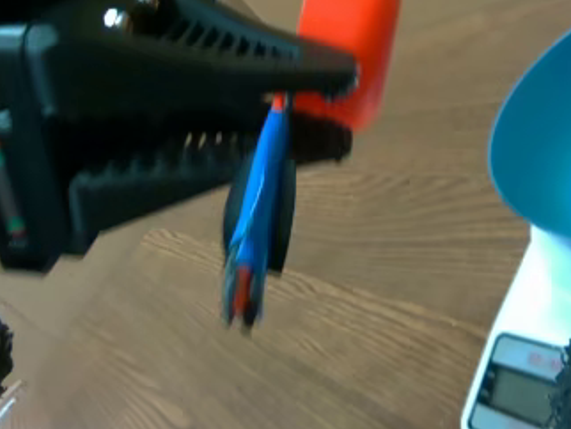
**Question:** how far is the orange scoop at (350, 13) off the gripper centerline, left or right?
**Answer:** right: 17 mm

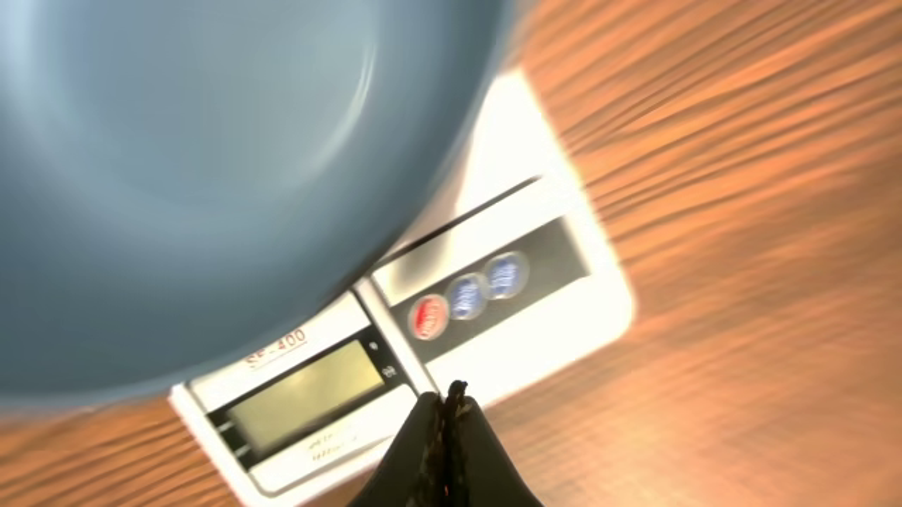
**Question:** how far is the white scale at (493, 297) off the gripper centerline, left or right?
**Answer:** right: 14 mm

